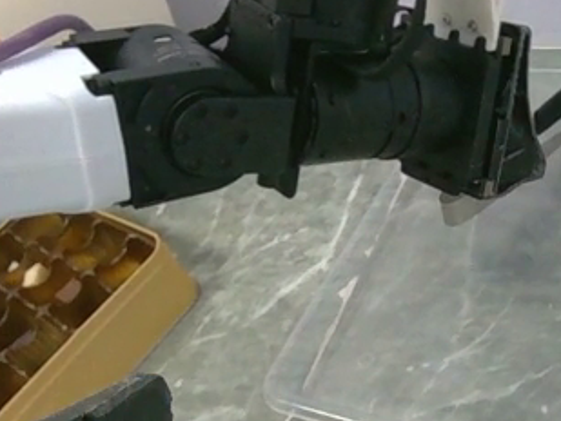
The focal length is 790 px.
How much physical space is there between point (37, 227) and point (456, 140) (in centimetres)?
39.4

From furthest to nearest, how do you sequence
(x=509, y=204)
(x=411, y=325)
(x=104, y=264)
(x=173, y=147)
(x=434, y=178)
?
(x=104, y=264) > (x=509, y=204) > (x=411, y=325) > (x=434, y=178) > (x=173, y=147)

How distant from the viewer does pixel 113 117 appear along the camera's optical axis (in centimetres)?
33.6

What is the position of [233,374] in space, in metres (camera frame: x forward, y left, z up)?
(0.554, 0.031, -0.115)

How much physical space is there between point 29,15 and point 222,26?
1.073 feet

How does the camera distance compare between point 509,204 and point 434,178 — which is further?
point 509,204

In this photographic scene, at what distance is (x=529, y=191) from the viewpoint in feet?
1.82

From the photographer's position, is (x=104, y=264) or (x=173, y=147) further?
(x=104, y=264)

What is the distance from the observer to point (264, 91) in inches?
14.60

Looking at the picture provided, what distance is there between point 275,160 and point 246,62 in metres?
0.05

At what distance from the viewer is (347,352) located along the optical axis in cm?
52.2

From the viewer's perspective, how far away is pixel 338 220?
62.1cm

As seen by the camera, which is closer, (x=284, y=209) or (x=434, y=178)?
(x=434, y=178)

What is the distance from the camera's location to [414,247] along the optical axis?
1.857 ft

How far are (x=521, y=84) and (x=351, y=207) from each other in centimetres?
21.0

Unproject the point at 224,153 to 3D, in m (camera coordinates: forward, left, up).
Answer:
(0.356, 0.022, 0.024)

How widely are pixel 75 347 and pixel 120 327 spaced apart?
0.03m

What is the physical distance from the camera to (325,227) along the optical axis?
24.54 inches

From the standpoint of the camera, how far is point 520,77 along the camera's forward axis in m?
0.44

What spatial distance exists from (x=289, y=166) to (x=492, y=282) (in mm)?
202

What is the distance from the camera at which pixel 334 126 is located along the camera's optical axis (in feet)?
1.25

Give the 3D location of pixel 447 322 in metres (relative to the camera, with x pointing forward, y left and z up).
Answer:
(0.504, -0.110, -0.073)

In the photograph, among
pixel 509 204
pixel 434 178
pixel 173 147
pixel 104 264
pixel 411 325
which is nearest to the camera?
pixel 173 147
